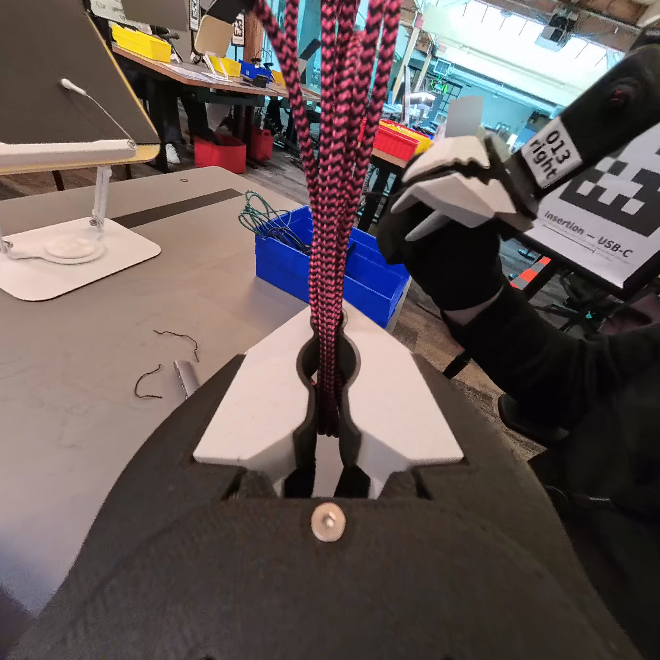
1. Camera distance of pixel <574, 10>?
The depth is 172.1 in.
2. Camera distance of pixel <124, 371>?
The depth is 13.9 in.
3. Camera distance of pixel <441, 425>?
The depth is 2.8 in.
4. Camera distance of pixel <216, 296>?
The depth is 19.6 in.
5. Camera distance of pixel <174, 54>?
The depth is 84.6 in.
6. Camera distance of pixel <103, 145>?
The depth is 15.2 in.
